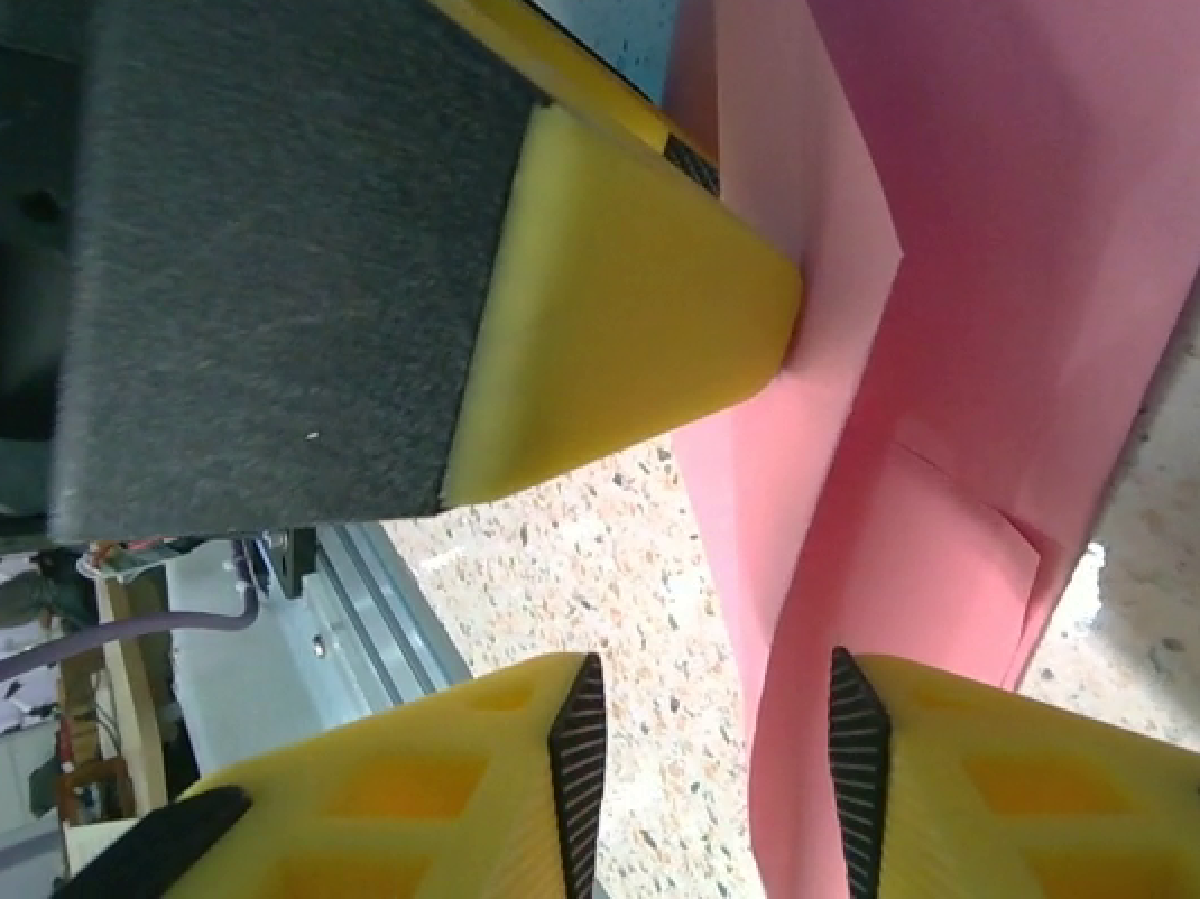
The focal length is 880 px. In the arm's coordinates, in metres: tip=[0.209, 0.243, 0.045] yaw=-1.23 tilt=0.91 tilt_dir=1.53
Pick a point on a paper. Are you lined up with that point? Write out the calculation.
Paper: pixel (1039, 160)
Spot straight below the gripper: (935, 599)
Offset right in the image ≈ 0.012 m
Offset up in the image ≈ 0.056 m
Image right, in the arm's axes = (cos(yaw), sin(yaw)) = (cos(-1.23), sin(-1.23)) = (0.334, -0.942)
Image up, in the arm's axes = (-sin(yaw), cos(yaw)) = (0.942, 0.334)
Move = offset right × image right + offset up × image up = 0.012 × (0.334, -0.942) + 0.056 × (0.942, 0.334) = (0.057, 0.007) m
New position = tip + move = (0.209, 0.243) + (0.057, 0.007) = (0.266, 0.250) m
Length of the move = √(0.057² + 0.007²) = 0.057 m
Lined up (within 0.02 m)? 0.057 ≥ 0.02, so no
